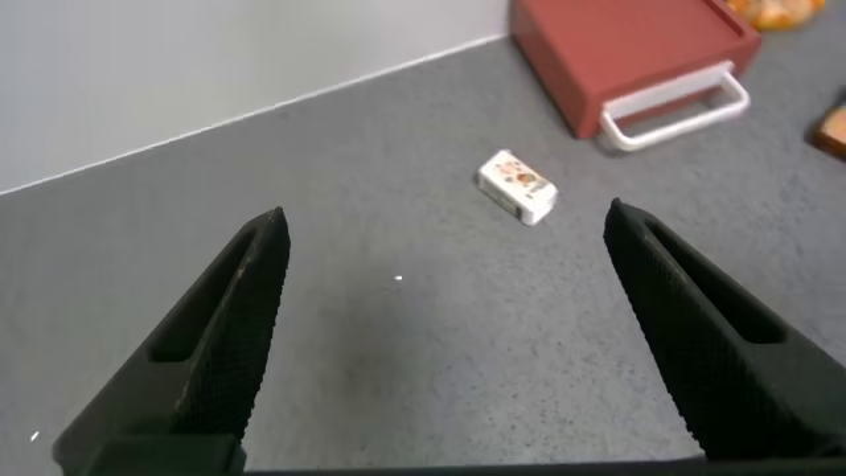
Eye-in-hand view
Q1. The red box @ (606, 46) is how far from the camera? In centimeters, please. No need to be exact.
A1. Around 48 centimeters.

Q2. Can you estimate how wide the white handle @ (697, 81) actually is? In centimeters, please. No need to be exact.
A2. Around 6 centimeters.

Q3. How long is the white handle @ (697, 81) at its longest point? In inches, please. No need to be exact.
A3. Around 6 inches.

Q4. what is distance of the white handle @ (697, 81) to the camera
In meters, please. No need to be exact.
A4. Around 0.47 meters.

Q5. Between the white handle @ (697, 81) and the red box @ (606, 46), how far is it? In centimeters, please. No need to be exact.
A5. Around 11 centimeters.

